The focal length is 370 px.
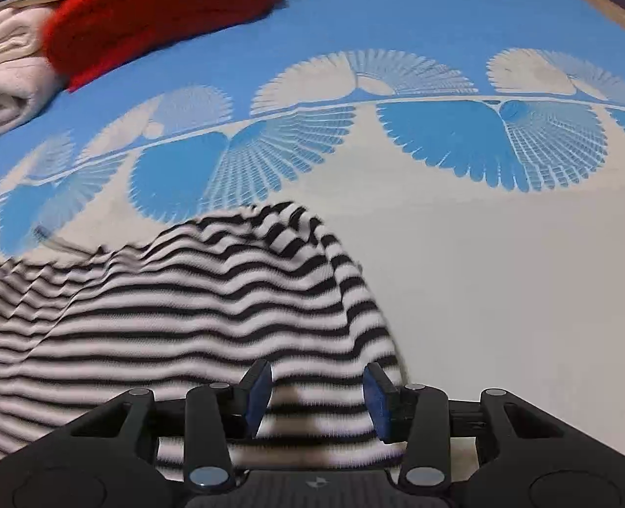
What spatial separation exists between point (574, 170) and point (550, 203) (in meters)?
0.063

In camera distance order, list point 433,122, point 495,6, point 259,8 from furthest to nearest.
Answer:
point 259,8 > point 495,6 > point 433,122

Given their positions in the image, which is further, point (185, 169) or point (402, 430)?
point (185, 169)

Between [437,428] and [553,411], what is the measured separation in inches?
6.34

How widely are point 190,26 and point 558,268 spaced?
33.27 inches

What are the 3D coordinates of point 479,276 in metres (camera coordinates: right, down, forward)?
(0.115, 0.014, 0.234)

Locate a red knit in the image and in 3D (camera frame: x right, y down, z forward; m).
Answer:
[160, 9], at (-0.338, -0.554, 0.631)

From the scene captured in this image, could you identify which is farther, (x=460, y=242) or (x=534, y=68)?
(x=534, y=68)

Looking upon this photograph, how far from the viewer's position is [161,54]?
701 millimetres

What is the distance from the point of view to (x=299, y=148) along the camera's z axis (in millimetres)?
357

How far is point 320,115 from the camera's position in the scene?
38.7 centimetres

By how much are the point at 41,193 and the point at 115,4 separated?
0.482 m

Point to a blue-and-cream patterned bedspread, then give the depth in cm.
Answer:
[493,274], 23.2 cm

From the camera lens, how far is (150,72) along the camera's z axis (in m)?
0.637

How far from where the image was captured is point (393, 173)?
31.0 centimetres

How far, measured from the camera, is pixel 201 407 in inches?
3.23

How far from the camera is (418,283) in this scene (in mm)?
241

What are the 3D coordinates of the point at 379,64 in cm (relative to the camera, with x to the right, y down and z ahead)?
(8.9, -25.7, 44.2)

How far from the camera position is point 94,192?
1.339 ft
